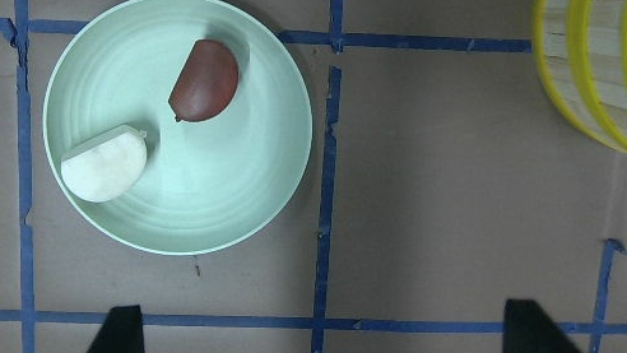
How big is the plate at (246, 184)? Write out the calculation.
Real size ≈ 20.2 cm
Edge pixels: (82, 29), (272, 219)
Apparent size = √((272 − 82)² + (219 − 29)²) = 269 px
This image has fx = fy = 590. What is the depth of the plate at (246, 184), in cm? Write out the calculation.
Distance from the camera = focal length × real size ÷ apparent size = 590 × 20.2 ÷ 269 = 44.3 cm
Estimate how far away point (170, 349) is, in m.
0.50
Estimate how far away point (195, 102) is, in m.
0.42
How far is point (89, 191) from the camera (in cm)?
42.9
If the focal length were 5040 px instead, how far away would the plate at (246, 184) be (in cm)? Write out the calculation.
Distance from the camera = focal length × real size ÷ apparent size = 5040 × 20.2 ÷ 269 = 378.5 cm
